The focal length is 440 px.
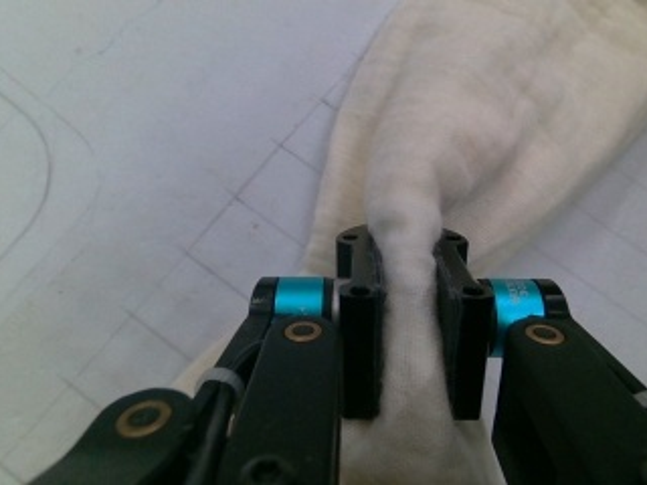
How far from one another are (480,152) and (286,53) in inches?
2.76

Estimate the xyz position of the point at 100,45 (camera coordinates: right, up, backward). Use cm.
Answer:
(-6.4, 5.7, -13.1)

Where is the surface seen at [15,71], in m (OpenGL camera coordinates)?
(-0.085, 0.047, -0.127)

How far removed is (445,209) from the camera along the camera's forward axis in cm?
9.8

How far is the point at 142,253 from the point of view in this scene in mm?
114

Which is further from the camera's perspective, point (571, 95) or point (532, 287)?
point (571, 95)

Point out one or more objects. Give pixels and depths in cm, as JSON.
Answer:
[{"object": "cloth", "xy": [516, 132], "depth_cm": 10.4}]

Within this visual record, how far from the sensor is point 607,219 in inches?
4.93

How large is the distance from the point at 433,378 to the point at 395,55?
0.084 meters

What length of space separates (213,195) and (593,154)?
0.101 metres

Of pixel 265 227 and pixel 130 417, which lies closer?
pixel 130 417

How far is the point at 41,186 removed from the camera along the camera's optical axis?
118mm

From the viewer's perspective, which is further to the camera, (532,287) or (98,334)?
(98,334)

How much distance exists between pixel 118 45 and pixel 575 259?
0.146 meters

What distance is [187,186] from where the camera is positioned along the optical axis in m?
0.120

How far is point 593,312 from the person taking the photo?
11.6 centimetres

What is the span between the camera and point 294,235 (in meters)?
0.118

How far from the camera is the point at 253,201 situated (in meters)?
0.120
